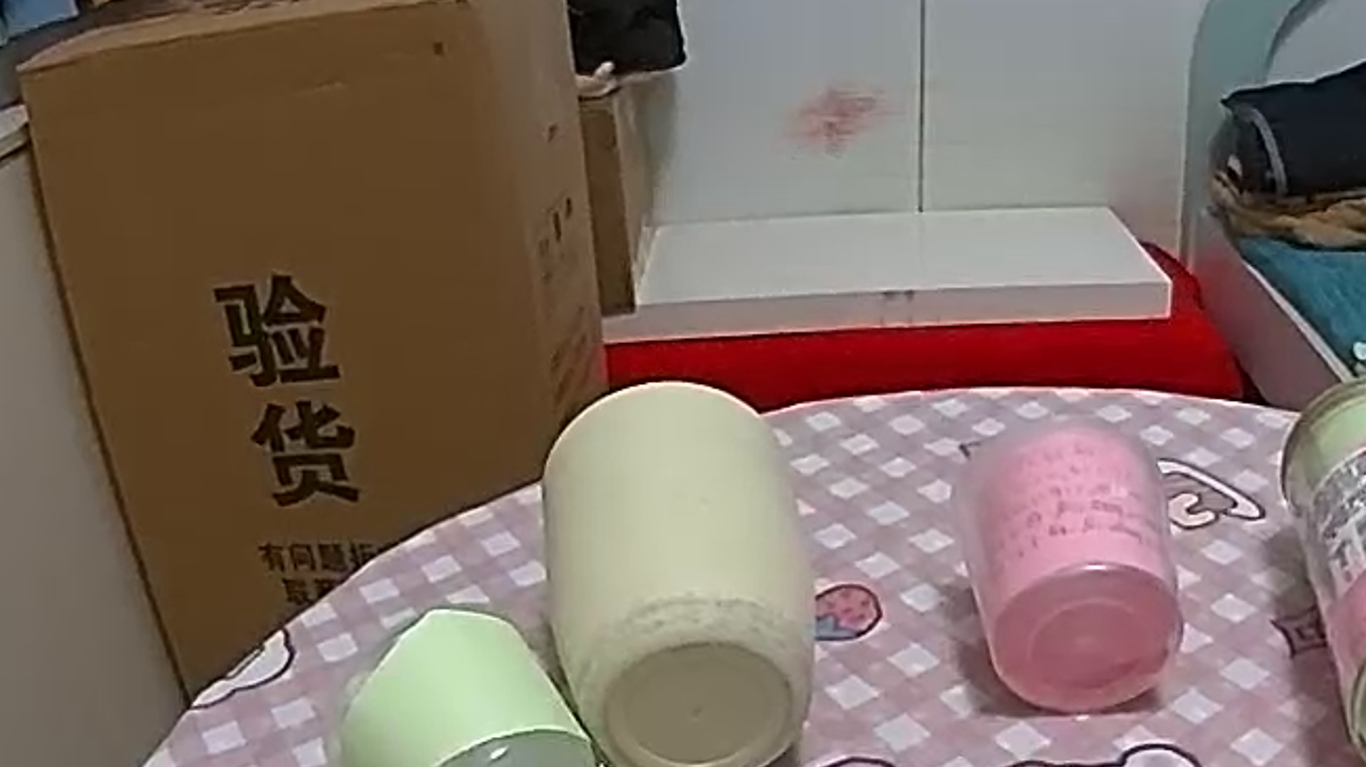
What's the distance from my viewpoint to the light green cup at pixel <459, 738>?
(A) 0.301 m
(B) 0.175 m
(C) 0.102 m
A
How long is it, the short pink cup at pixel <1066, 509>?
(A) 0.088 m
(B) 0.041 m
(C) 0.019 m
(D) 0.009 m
A
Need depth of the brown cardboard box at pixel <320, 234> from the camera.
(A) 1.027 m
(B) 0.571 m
A
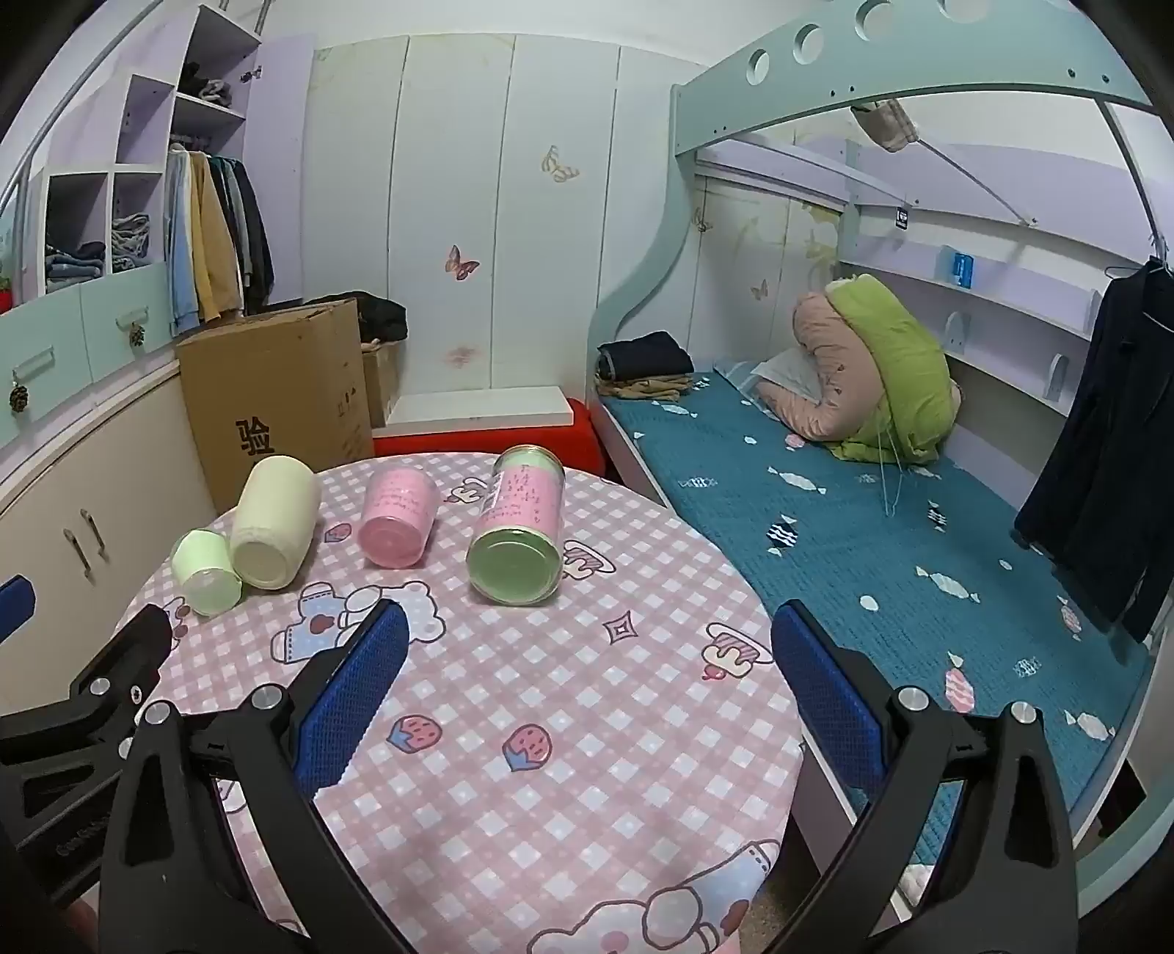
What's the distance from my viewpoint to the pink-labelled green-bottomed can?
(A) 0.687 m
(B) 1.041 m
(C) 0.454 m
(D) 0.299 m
D
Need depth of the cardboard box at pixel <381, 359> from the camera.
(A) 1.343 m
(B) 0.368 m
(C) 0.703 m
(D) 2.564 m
A
